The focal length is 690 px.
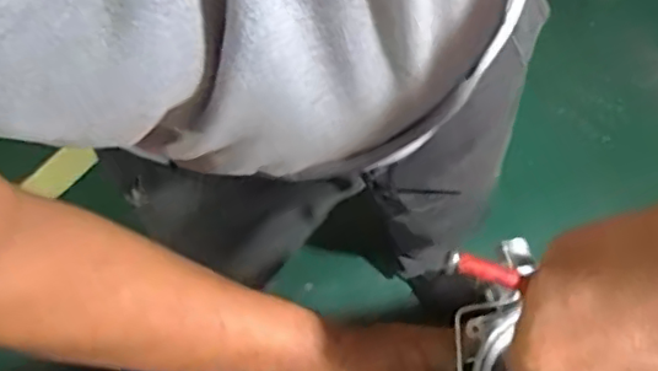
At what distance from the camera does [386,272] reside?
1.382 m

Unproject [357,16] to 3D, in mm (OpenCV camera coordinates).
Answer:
(12, -62, 252)

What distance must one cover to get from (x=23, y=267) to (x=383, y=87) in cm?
20.3

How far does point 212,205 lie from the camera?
640mm

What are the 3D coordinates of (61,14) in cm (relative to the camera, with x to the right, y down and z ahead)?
(-7.2, -4.7, 20.1)

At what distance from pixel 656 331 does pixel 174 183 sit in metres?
0.429

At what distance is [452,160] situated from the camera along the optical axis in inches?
26.88

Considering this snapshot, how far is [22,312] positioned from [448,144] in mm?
423

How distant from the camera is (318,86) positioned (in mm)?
301

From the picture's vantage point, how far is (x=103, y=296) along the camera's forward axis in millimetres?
384

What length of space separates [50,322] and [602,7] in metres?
1.527

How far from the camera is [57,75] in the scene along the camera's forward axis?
22.2 centimetres

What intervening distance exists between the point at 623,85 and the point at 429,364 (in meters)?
1.253

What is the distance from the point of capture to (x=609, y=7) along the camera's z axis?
1570 mm

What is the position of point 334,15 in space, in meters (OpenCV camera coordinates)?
(0.003, -0.061, 0.249)

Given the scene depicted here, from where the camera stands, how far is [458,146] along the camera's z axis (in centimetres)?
67.1

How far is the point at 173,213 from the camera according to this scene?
0.620 m

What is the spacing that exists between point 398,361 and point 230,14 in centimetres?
28.8
